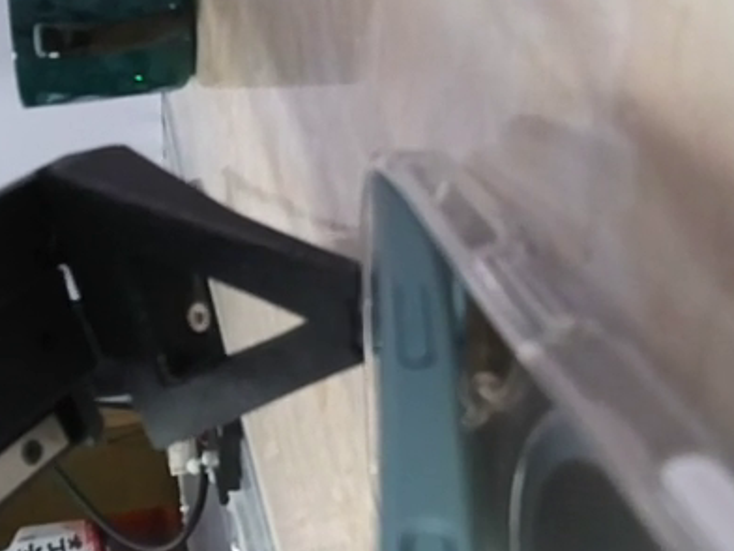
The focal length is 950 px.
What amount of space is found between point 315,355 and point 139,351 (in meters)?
0.048

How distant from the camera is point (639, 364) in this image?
0.315 feet

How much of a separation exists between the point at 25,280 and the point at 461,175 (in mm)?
102

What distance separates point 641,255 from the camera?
97 mm

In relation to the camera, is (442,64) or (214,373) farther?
(214,373)

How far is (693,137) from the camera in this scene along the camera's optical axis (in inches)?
3.39

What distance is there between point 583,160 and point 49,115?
2.072ft

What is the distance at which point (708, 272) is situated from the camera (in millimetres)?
86

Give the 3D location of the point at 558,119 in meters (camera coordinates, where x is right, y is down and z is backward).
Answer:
(0.023, -0.019, -0.112)

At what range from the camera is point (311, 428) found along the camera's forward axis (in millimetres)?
282

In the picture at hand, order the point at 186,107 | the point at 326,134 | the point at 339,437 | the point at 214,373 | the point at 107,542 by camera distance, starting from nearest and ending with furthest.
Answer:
the point at 214,373 < the point at 326,134 < the point at 339,437 < the point at 186,107 < the point at 107,542

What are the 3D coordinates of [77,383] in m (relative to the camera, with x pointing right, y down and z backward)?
(-0.066, 0.024, -0.213)

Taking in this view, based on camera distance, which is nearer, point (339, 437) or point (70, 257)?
point (70, 257)

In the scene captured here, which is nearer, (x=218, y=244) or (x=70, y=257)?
(x=218, y=244)

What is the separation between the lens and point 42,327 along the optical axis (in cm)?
20.3

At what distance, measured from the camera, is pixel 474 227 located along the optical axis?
4.83 inches

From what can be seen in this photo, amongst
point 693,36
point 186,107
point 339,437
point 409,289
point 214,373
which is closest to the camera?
point 693,36

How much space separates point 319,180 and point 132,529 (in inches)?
32.99

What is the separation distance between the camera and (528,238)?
123 millimetres

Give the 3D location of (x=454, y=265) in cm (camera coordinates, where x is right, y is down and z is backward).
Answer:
(1.0, -0.1, -11.2)

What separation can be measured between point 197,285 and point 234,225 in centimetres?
3.9

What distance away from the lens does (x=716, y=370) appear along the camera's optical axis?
8.6 centimetres

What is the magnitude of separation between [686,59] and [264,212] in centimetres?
23.7
